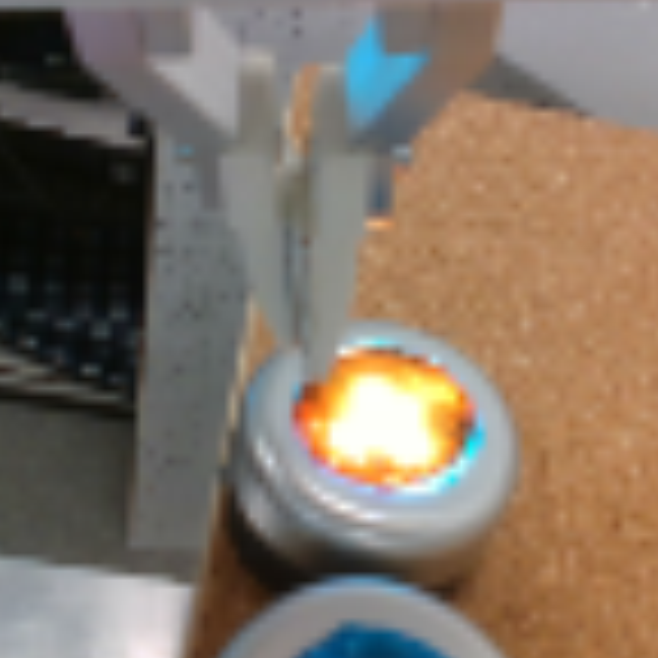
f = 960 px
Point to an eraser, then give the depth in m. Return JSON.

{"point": null, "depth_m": null}

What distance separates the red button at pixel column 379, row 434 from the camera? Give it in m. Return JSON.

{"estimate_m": 0.221}

